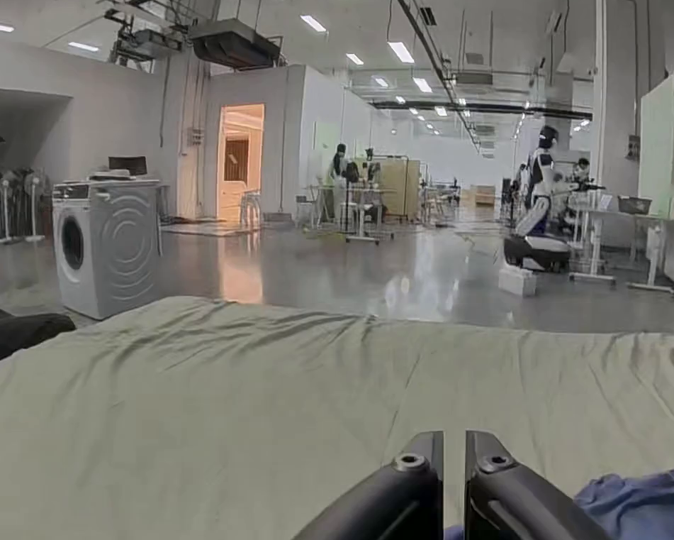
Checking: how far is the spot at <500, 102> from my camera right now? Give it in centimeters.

Roughly 688 centimeters from the viewpoint.

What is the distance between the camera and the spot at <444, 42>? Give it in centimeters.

Estimated at 736 centimeters.

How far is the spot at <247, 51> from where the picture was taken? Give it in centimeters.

Approximately 656 centimeters.

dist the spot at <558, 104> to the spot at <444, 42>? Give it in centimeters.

Straight line: 279 centimeters.

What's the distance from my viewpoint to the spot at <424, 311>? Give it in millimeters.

I'd estimate 2783 millimeters.

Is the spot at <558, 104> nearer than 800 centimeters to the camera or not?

yes

